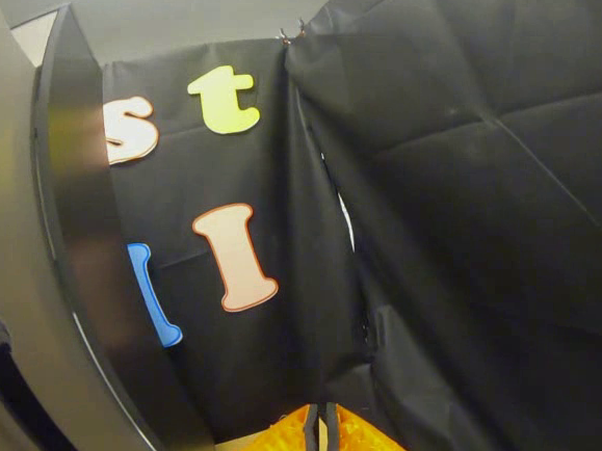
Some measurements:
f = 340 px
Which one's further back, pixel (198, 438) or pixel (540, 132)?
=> pixel (198, 438)
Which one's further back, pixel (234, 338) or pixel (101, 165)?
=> pixel (234, 338)
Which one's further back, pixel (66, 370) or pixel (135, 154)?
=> pixel (135, 154)
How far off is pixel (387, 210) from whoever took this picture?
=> 77.3 centimetres
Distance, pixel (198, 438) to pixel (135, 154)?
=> 80.9 centimetres
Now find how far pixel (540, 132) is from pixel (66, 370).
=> 65.7 centimetres
